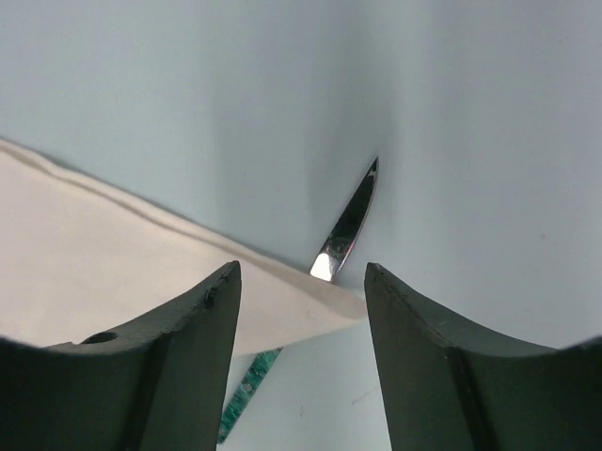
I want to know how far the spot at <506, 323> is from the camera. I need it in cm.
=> 21.6 centimeters
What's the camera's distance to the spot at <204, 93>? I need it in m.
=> 0.235 meters
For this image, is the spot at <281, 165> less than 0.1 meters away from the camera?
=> no
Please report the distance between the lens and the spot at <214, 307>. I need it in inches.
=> 4.2 inches
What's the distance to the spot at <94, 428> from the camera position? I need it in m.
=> 0.055 meters
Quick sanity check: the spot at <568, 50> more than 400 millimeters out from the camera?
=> no
